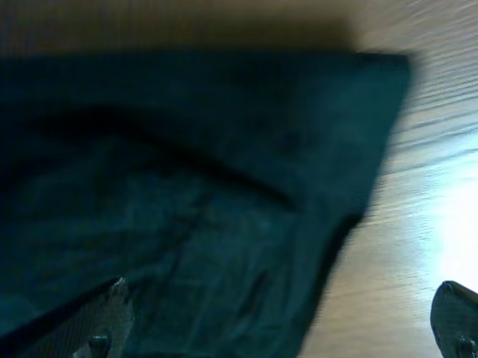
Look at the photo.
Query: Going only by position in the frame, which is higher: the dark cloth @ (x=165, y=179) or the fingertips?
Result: the dark cloth @ (x=165, y=179)
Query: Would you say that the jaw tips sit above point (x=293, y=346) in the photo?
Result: yes
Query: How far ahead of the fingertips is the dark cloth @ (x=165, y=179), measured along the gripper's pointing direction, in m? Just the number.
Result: 0.100
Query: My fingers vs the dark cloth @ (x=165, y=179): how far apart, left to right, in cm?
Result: 6.9 to the left
